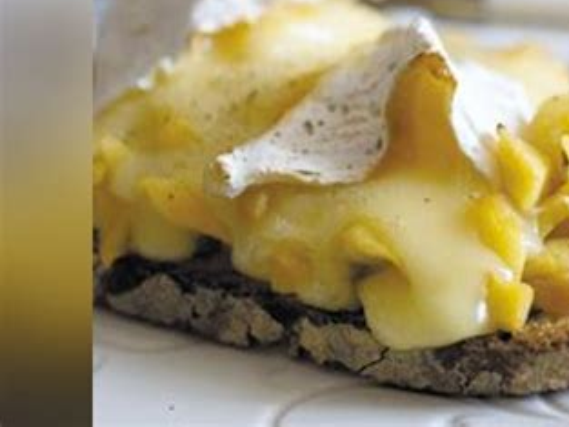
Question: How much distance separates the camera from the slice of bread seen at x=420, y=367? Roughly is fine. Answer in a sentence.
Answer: That's 0.42 m.

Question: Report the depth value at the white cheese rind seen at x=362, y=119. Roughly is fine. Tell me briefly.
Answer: Estimated at 0.44 m.

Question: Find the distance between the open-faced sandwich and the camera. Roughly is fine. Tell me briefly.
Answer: 0.42 m, roughly.

